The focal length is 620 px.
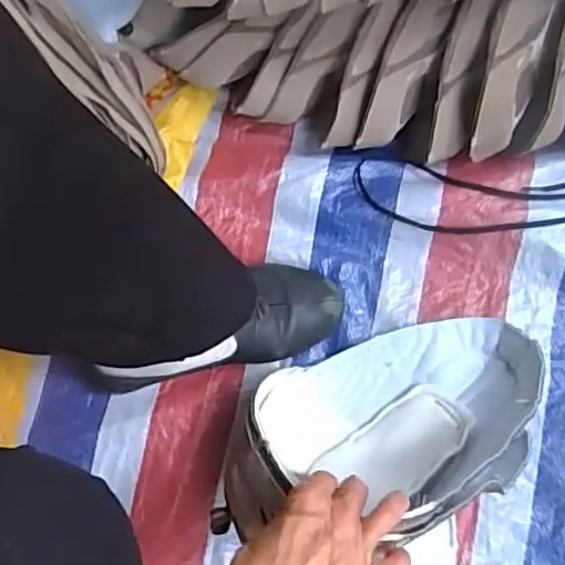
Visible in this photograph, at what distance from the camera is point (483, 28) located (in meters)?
0.559

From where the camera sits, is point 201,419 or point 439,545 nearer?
point 439,545

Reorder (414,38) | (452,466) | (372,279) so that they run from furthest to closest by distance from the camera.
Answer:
1. (372,279)
2. (414,38)
3. (452,466)

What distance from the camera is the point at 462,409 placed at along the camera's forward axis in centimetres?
54.7

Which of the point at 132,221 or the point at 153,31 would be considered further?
the point at 153,31

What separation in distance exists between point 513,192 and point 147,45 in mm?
373

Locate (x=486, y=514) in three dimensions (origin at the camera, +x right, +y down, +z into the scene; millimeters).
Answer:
(184, 210, 565)

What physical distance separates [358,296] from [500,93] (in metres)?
0.224

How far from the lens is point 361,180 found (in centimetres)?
63.0

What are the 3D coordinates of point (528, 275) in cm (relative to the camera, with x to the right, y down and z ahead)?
(23.9, -0.7, 61.3)

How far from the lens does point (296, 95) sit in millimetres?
611

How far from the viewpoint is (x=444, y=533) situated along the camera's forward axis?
1.785 feet

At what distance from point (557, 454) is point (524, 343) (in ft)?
0.367

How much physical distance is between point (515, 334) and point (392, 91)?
24.6 cm

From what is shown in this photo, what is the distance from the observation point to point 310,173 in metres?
0.628

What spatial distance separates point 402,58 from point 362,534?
40.4cm

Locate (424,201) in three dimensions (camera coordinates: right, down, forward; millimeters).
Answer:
(138, -79, 611)

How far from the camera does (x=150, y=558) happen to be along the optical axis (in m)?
0.562

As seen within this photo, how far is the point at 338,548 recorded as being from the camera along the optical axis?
1.241 feet

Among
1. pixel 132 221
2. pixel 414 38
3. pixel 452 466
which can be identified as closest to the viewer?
pixel 132 221

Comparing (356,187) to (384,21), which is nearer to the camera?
(384,21)

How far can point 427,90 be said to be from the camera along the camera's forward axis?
600mm

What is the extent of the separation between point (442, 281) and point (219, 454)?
0.900 ft
